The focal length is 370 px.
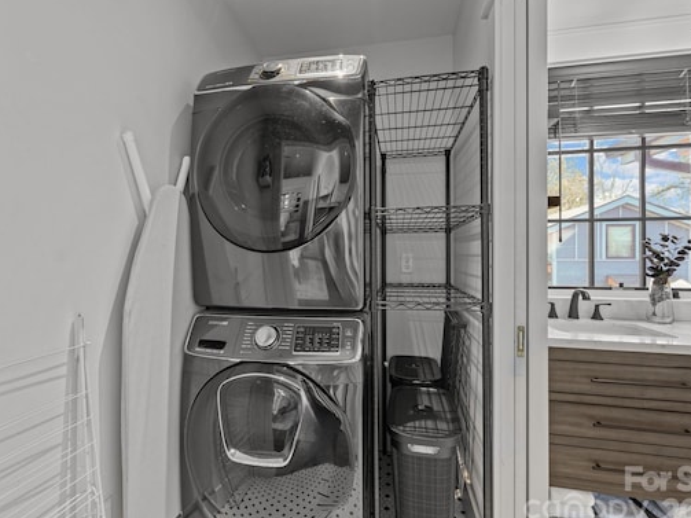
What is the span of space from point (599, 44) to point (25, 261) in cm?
281

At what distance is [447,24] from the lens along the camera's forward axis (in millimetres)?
2189

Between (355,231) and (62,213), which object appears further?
(355,231)

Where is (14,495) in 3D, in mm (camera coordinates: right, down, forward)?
(-796, 567, 865)

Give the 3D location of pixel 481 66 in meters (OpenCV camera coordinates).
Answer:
(0.56, -0.80, 1.57)

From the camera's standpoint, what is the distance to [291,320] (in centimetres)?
144

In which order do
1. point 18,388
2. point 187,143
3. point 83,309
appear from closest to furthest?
point 18,388
point 83,309
point 187,143

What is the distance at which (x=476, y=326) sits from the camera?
1641mm

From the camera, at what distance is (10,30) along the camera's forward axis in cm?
83

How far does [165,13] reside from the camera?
4.71ft

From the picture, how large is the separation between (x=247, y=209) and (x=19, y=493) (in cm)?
105

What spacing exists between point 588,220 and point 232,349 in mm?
2372

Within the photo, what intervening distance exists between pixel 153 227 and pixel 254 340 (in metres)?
0.54

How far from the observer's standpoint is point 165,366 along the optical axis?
131 centimetres

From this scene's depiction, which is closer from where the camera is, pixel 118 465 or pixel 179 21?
pixel 118 465

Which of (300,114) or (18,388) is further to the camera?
(300,114)

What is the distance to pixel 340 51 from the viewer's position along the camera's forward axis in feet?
8.07

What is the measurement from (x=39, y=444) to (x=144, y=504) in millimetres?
456

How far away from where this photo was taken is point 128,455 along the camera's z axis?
1162 mm

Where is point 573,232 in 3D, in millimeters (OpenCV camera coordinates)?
(1509, -176, 2568)

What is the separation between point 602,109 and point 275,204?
201 centimetres

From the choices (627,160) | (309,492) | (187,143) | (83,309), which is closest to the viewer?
(83,309)

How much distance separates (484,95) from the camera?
146 cm
